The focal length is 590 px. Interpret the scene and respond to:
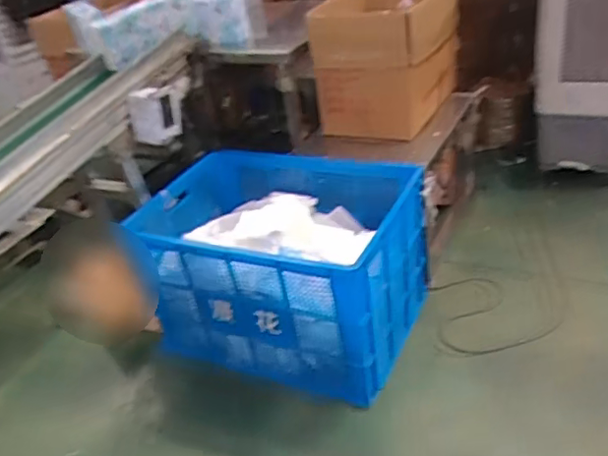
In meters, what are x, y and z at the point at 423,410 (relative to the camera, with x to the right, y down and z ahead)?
(0.340, 0.519, 1.669)

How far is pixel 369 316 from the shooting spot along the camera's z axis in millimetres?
1548

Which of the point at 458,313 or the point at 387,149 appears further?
the point at 387,149

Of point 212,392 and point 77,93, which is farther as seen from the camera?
point 77,93

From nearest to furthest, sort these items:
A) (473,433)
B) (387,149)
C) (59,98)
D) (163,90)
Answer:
(473,433), (163,90), (59,98), (387,149)

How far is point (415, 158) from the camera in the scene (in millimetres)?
2247

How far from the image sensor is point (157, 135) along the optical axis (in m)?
1.753

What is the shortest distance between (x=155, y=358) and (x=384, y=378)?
740 millimetres

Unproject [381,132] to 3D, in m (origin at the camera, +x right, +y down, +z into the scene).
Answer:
(0.322, -0.400, 2.445)

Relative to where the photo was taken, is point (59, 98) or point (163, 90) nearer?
point (163, 90)

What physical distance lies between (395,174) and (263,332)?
0.674 metres

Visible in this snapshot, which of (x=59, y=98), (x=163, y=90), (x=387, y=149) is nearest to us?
(x=163, y=90)

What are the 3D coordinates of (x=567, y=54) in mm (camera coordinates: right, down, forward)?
(1126, -743, 2510)

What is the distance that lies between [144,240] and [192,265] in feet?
0.514

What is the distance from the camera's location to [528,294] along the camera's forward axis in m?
2.064

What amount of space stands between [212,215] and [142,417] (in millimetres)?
760

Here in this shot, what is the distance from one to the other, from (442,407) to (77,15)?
1707 mm

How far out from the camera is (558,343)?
188.7 cm

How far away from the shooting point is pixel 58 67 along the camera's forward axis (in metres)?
2.397

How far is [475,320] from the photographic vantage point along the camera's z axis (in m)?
1.995

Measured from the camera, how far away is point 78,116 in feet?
5.480

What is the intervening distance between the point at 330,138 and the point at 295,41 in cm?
38.5

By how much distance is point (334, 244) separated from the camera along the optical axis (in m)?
1.907
